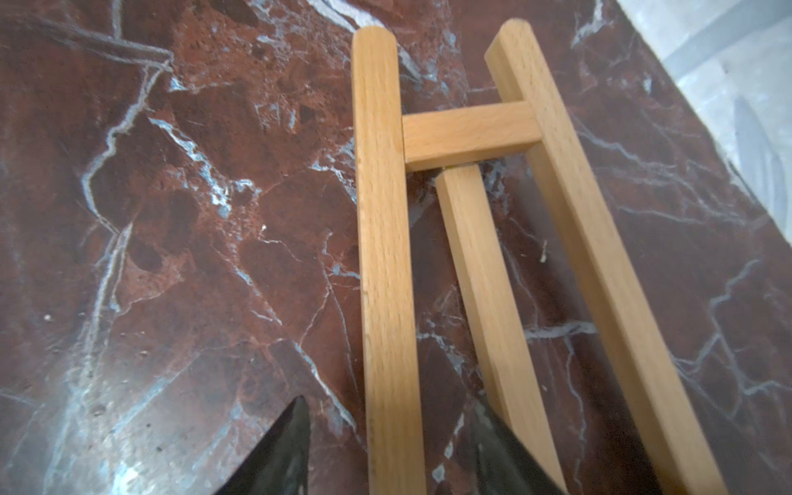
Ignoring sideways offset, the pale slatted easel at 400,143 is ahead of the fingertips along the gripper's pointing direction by 5 centimeters.
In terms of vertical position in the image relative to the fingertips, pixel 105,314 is further up.
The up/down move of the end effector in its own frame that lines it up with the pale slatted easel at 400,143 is 7 centimeters up.
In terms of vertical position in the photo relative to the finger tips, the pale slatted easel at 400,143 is further up.
